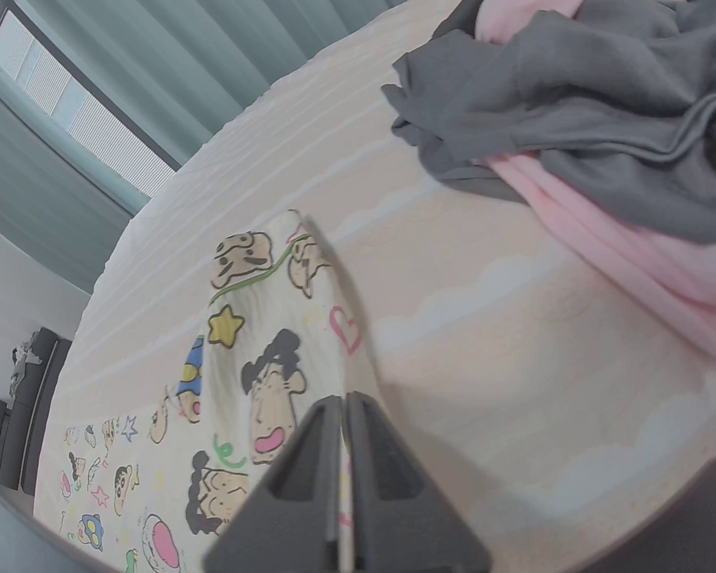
The surface at (113, 185) and the surface at (541, 377) differ in depth, and the closer of them is the surface at (541, 377).
In this photo, of the surface at (102, 334) and the surface at (225, 76), the more distant one is the surface at (225, 76).
In the real scene, the surface at (541, 377) and the surface at (567, 160) are separated by 78 millimetres, point to point.
The direct distance between the surface at (113, 185) and the surface at (417, 309) works out to 1797 millimetres.
The surface at (234, 439) has a depth from the camera of 111 millimetres.
